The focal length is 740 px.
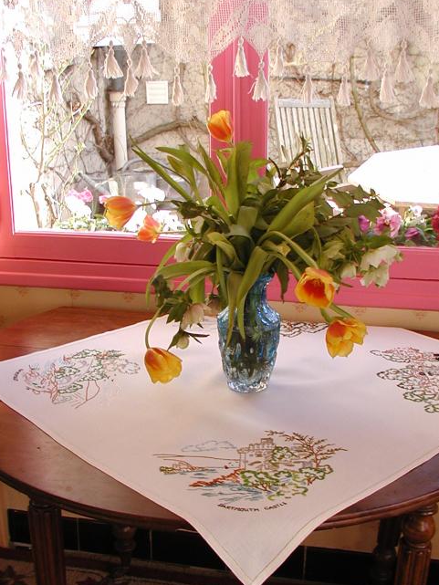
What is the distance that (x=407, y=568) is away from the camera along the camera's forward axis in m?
1.25

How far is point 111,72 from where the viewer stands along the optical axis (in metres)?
1.60

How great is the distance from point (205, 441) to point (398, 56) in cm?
92

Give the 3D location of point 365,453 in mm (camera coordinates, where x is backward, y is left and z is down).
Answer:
(-1165, -232, 256)

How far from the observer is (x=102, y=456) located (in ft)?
3.82

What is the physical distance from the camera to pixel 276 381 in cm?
143

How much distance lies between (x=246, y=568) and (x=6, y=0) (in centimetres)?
130

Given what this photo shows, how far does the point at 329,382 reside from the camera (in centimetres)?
142

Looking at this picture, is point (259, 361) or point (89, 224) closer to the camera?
point (259, 361)

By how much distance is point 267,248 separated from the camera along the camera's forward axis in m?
1.26

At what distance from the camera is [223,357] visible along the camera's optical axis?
1.39 metres

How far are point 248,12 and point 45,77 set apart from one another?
55cm

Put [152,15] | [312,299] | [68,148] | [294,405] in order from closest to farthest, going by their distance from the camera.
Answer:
1. [312,299]
2. [294,405]
3. [152,15]
4. [68,148]

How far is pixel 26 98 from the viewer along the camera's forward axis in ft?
6.11

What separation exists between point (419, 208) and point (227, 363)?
697 mm

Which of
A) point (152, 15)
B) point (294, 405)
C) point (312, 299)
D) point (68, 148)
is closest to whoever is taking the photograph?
point (312, 299)

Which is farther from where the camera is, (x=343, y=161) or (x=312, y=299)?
(x=343, y=161)

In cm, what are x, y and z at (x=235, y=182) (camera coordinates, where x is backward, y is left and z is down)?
(-131, -3, -19)

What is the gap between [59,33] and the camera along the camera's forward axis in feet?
5.32

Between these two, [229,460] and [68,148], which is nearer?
[229,460]

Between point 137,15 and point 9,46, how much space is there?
12.5 inches

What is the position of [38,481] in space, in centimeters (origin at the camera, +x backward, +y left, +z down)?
(-110, 27, 28)

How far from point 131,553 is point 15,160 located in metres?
1.12
